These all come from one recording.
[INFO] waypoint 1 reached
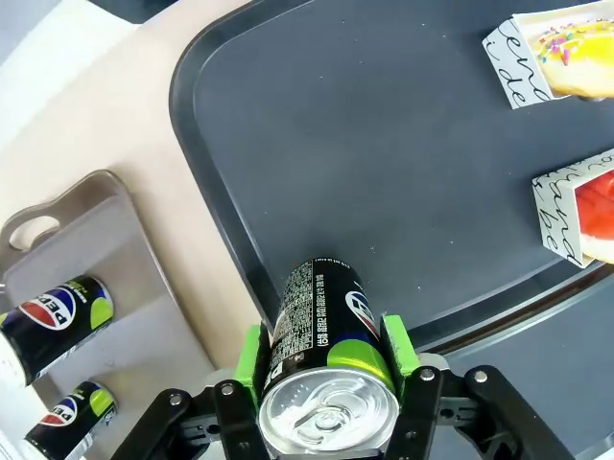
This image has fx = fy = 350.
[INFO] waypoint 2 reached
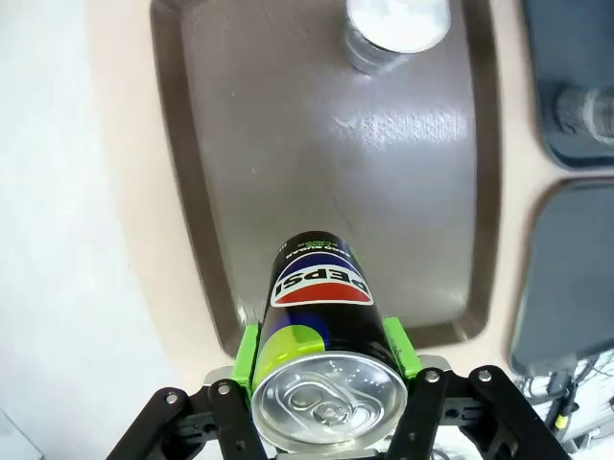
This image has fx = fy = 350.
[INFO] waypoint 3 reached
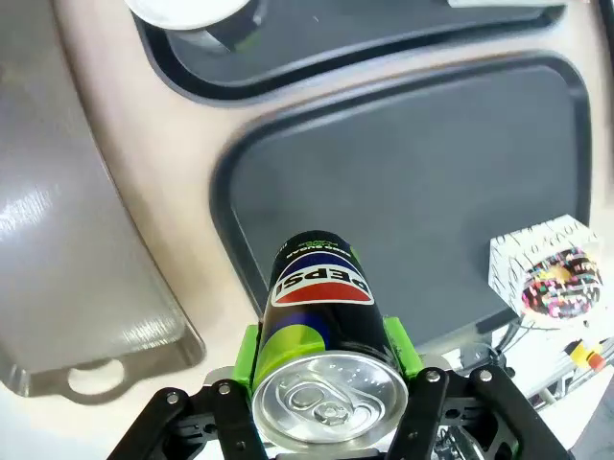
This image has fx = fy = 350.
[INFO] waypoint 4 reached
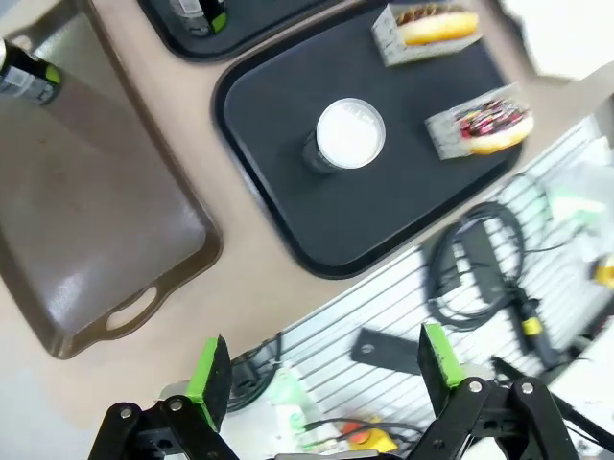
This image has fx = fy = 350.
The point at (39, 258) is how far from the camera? about 33.4 centimeters
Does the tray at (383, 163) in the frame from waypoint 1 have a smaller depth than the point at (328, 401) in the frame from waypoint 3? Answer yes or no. no
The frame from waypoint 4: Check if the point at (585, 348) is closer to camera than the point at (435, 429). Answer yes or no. no
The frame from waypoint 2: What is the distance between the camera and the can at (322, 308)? about 12.0 centimeters
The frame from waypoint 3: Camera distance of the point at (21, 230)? about 21.8 centimeters
